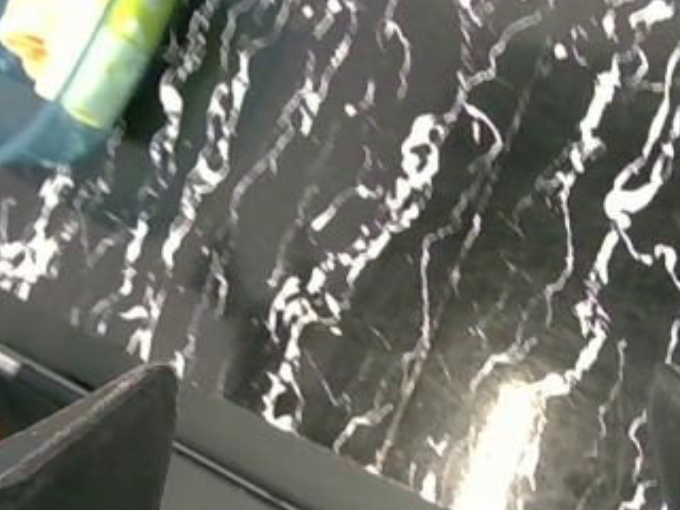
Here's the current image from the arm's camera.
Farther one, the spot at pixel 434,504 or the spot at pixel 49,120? spot at pixel 49,120
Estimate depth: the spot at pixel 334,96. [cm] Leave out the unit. 53.9
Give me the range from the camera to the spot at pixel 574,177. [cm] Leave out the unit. 43.7
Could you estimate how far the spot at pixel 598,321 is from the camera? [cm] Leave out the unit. 40.8
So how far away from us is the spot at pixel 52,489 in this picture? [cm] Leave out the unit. 10.4
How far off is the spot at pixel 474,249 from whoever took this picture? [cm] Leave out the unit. 45.6
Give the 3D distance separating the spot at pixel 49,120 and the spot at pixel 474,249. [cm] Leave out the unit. 31.2
